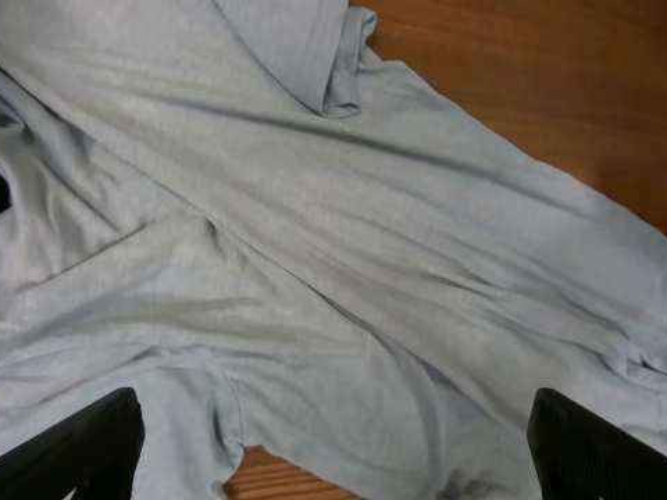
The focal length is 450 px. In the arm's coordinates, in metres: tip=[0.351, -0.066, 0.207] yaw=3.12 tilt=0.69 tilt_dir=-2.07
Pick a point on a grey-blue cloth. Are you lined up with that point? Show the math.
Grey-blue cloth: pixel (281, 252)
Going straight down, the gripper lands at: (221, 345)
Offset right in the picture: about 0.039 m
Offset up in the picture: about 0.064 m
Picture right, in the arm's axes = (cos(yaw), sin(yaw)) = (cos(3.12), sin(3.12)) = (-1.000, 0.022)
Picture up, in the arm's axes = (-sin(yaw), cos(yaw)) = (-0.022, -1.000)
Move = offset right * picture right + offset up * picture up = 0.039 * (-1.000, 0.022) + 0.064 * (-0.022, -1.000) = (-0.040, -0.063) m
New position = tip + move = (0.351, -0.066) + (-0.040, -0.063) = (0.311, -0.129) m
Distance to move = sqrt((-0.040)^2 + (-0.063)^2) = 0.075 m
Lined up (within 0.02 m)? 0.075 >= 0.02, so no
